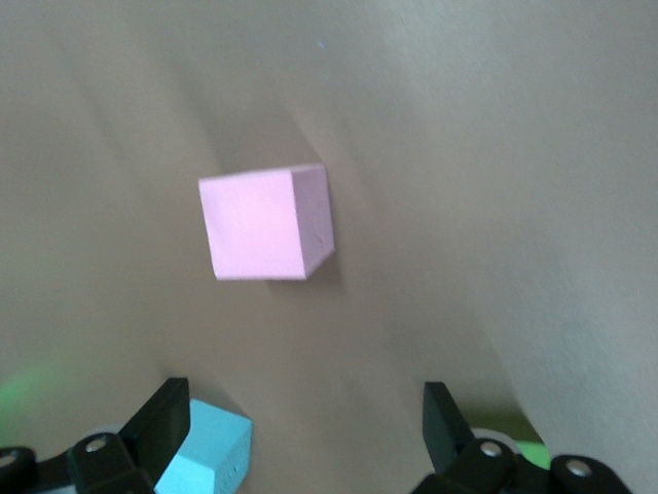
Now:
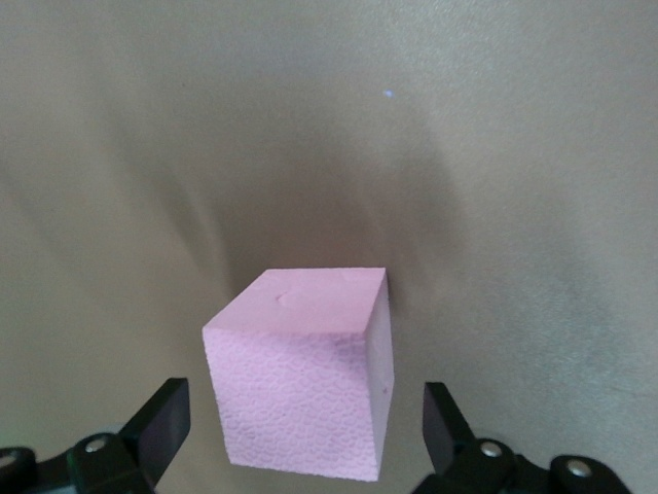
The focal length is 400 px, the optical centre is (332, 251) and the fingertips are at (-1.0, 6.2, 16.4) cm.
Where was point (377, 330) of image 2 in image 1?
[311, 191]
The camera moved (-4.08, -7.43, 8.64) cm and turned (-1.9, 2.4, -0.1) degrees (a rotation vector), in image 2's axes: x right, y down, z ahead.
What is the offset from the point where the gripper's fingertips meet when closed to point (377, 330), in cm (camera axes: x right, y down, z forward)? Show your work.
Same point in image 1: (311, 191)
Lens distortion: small
With the camera's turn undone = (311, 191) rotated by (1.9, -2.4, 0.1) degrees = (294, 177)
Shift in y = 177 − 330 = -153 px
Pixels from centre = 177 − 251 = -74 px
Depth = (focal length × move down − pixels from centre × move ahead) ÷ shift = (400 × (-7.43) − (-74) × 8.64) ÷ (-153) = (-2972 − (-639.36)) ÷ (-153) = -2332.64 ÷ (-153) = 15.2 cm
Right of the camera = (x − centre x) × depth ÷ focal length = (377 − 332) × 15.2 ÷ 400 = 1.7 cm
Down from the camera = (y − centre y) × depth ÷ focal length = (330 − 251) × 15.2 ÷ 400 = 3.0 cm
From the fingertips = (right, down, depth) − fingertips = (1.7, 3.0, 15.2) − (-1.0, 6.2, 16.4) = (2.7, -3.2, -1.2) cm
If I closed now, would that point be between the fingertips? no
